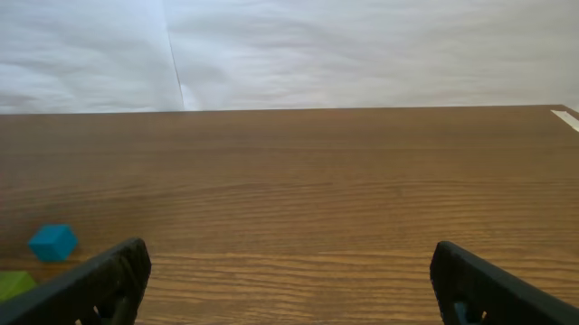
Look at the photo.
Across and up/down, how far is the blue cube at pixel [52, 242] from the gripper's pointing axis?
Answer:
243 mm left; 137 mm down
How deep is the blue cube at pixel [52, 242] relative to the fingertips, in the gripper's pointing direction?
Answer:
approximately 149 mm
